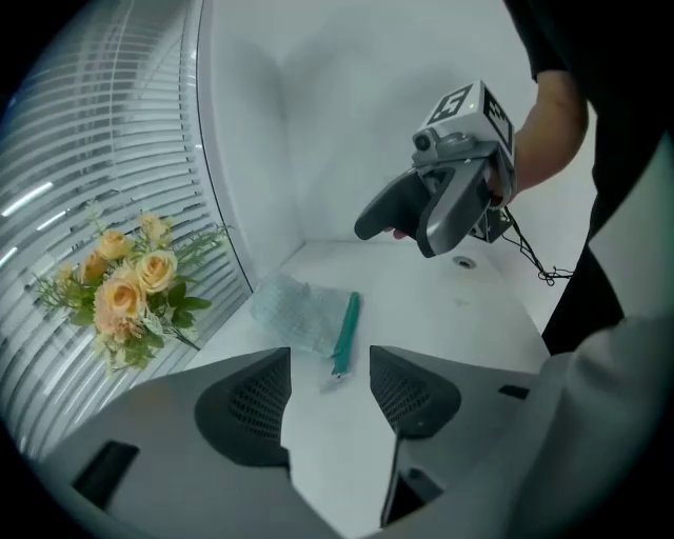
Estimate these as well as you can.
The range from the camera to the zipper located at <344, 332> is 0.246 m.
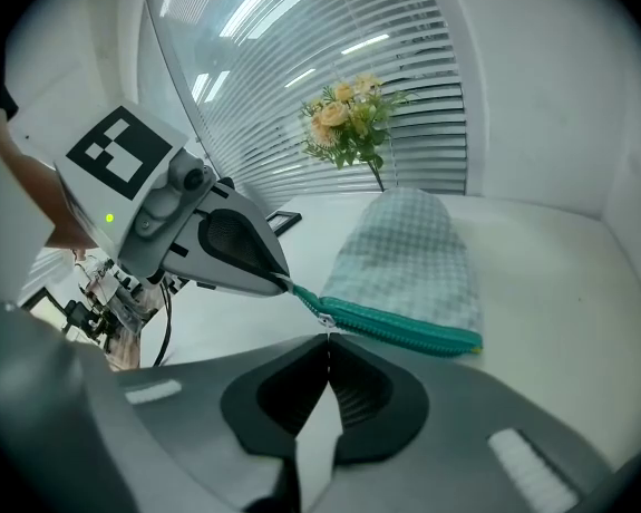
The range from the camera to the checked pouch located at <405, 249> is 0.193 m.
